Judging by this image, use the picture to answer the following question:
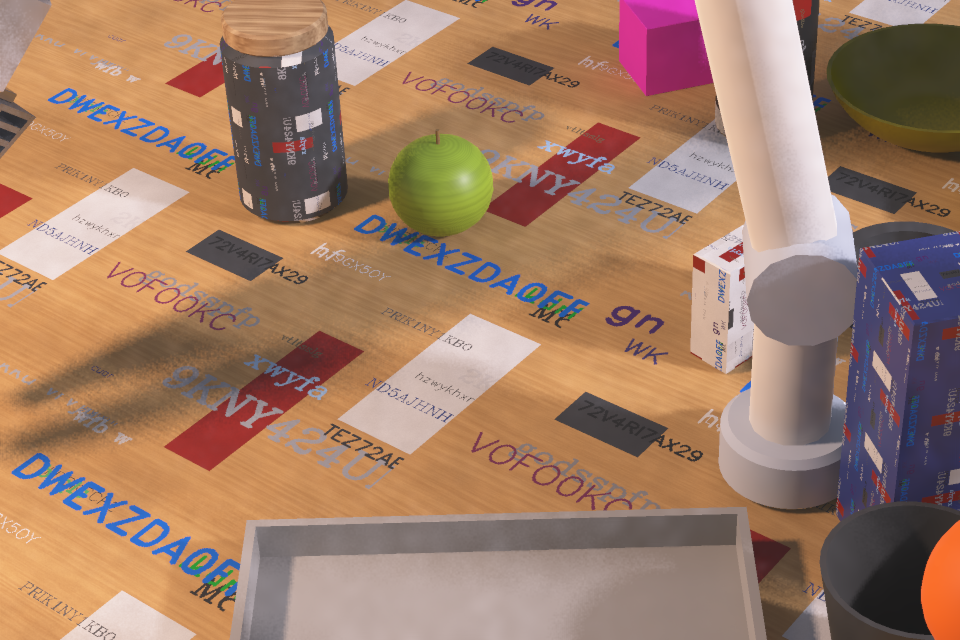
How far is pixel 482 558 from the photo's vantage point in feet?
3.431

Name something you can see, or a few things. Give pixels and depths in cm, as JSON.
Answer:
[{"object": "jar", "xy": [284, 108], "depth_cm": 125.3}]

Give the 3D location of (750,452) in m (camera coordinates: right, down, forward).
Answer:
(0.144, 0.070, 1.058)

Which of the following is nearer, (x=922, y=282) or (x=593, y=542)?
(x=922, y=282)

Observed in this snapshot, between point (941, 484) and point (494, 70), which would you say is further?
point (494, 70)

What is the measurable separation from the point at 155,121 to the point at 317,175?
7.50 inches

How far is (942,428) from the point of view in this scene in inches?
37.59

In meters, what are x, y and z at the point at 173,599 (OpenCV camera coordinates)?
(-0.159, 0.145, 1.035)

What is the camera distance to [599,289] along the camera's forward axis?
1239 millimetres

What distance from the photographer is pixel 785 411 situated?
3.432 feet

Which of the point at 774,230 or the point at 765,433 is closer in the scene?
the point at 774,230

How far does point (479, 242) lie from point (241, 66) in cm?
18.8

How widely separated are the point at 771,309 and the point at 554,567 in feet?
0.579

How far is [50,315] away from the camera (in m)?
1.240

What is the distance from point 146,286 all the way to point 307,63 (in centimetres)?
17.4

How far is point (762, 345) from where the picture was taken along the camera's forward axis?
40.68 inches

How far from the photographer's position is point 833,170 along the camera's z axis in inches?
52.64

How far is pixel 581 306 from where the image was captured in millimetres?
1225
